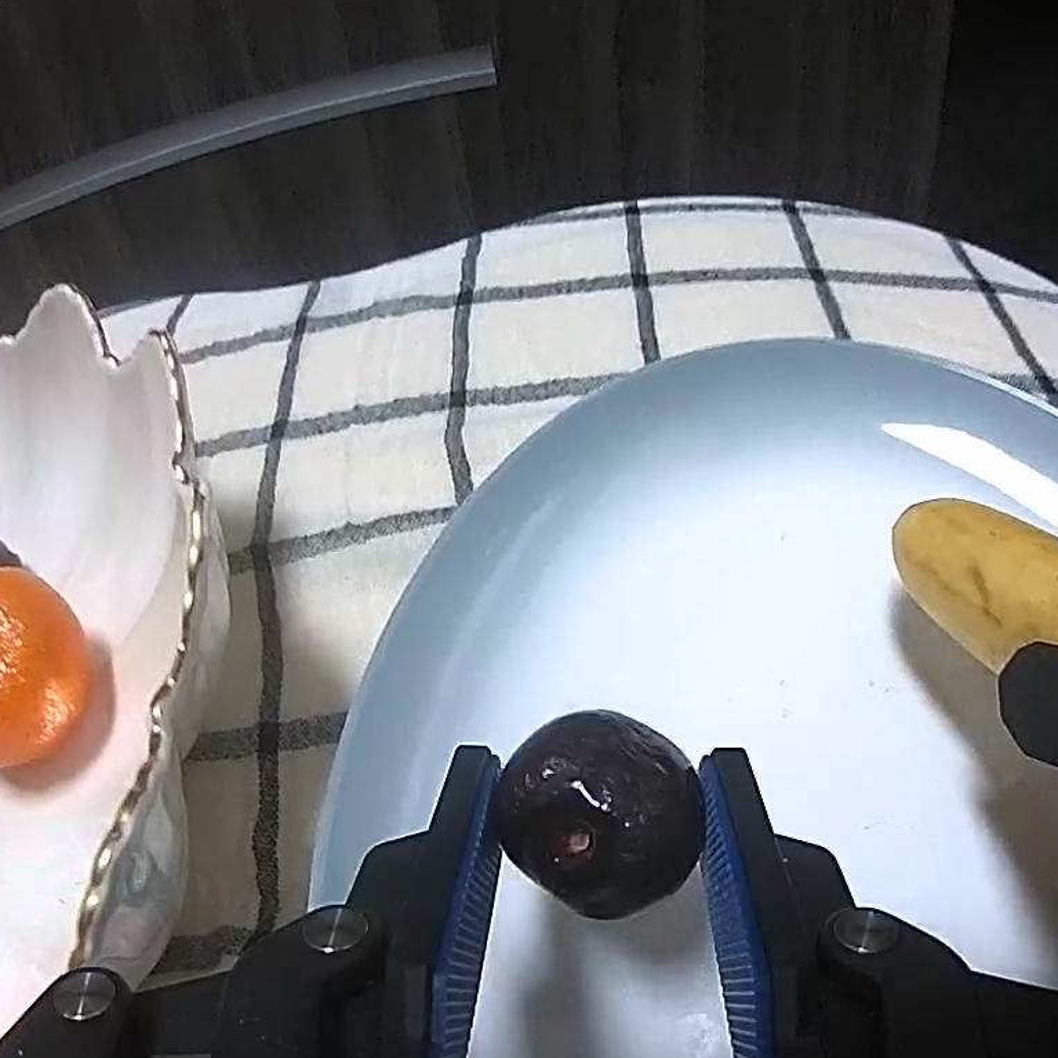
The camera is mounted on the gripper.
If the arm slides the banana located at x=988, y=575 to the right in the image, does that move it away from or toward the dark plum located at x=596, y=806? away from
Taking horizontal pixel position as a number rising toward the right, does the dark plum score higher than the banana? no
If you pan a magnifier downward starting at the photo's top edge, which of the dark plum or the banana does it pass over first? the banana
